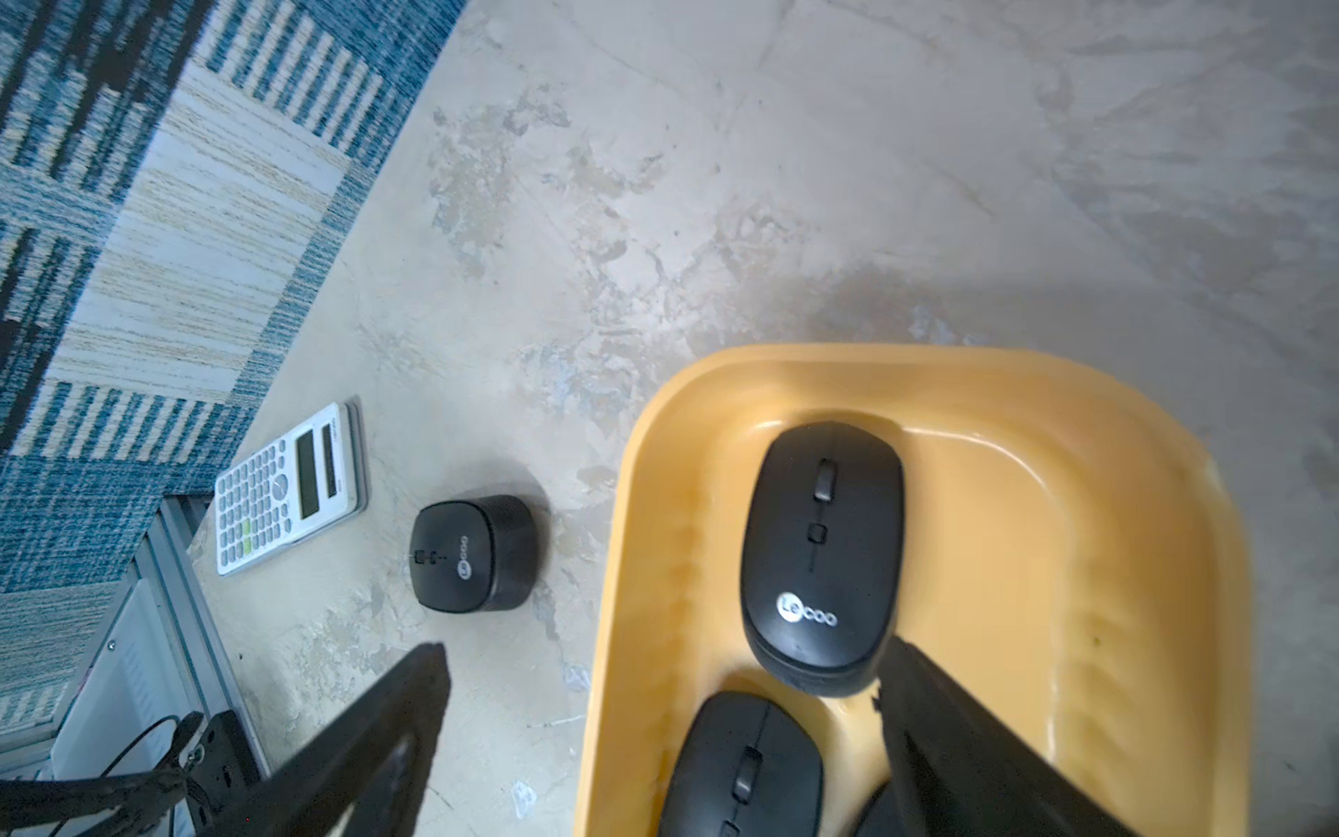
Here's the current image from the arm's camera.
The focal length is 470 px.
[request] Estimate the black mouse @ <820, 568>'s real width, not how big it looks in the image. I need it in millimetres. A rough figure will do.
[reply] Looks like 55 millimetres.
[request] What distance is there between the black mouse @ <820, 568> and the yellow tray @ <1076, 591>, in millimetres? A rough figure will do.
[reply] Straight line: 87 millimetres.
